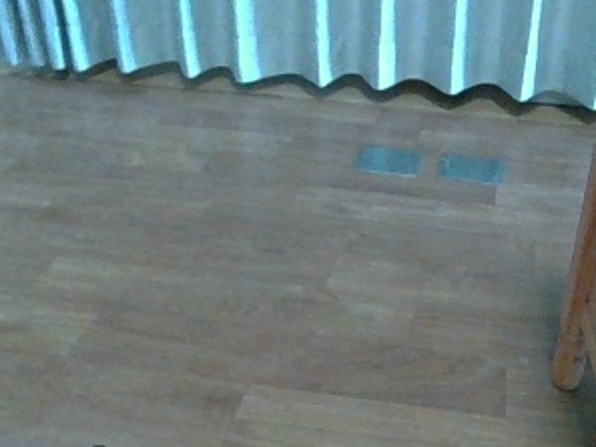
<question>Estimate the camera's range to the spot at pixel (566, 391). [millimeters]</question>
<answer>Depth: 949 mm.</answer>
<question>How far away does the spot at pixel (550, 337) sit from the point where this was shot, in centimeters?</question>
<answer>Roughly 106.0 cm.</answer>
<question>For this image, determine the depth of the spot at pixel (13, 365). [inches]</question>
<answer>I'd say 40.2 in.</answer>
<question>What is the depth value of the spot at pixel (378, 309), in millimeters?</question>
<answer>Maybe 1130 mm.</answer>
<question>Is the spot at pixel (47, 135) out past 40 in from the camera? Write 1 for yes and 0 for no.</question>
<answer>1</answer>
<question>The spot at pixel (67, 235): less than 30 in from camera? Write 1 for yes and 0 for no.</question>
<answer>0</answer>
